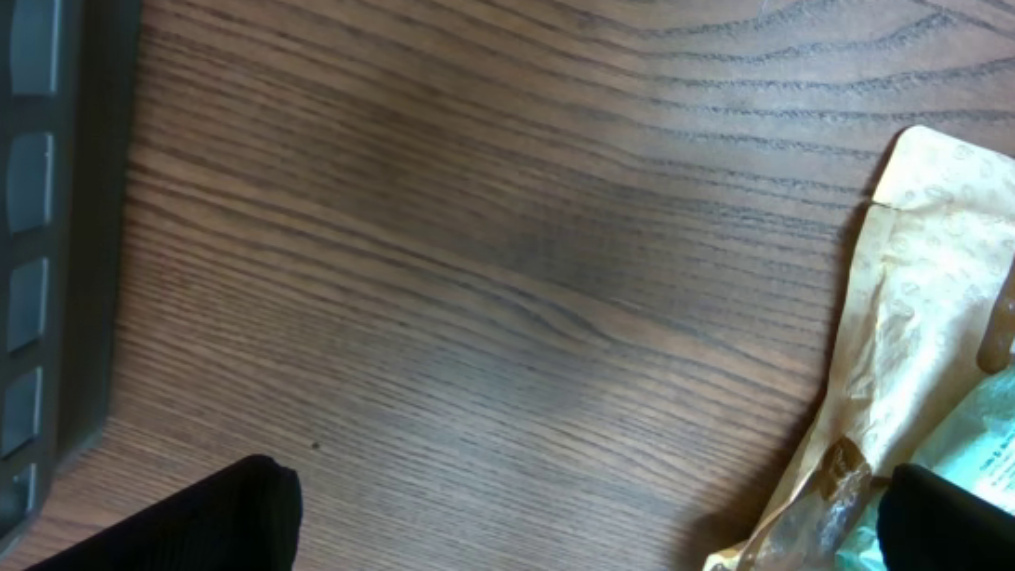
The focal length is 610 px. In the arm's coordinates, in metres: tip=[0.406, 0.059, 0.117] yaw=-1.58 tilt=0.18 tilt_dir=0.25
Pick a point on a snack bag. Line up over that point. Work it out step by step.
Snack bag: at (1006, 266)
Going straight down, the gripper lands at: (594, 278)
Error right in the picture ≈ 0.131 m
Error up in the picture ≈ 0.011 m
Picture right, in the arm's axes = (cos(yaw), sin(yaw)) = (cos(-1.58), sin(-1.58)) = (-0.009, -1.000)
Picture up, in the arm's axes = (-sin(yaw), cos(yaw)) = (1.000, -0.009)
Move = error right · picture right + error up · picture up = 0.131 · (-0.009, -1.000) + 0.011 · (1.000, -0.009) = (0.010, -0.131) m
New position = tip + move = (0.406, 0.059) + (0.010, -0.131) = (0.416, -0.072) m
Distance to move = √(0.010² + (-0.131)²) = 0.131 m
Lined up to begin with (within 0.02 m)? 0.131 ≥ 0.02, so no
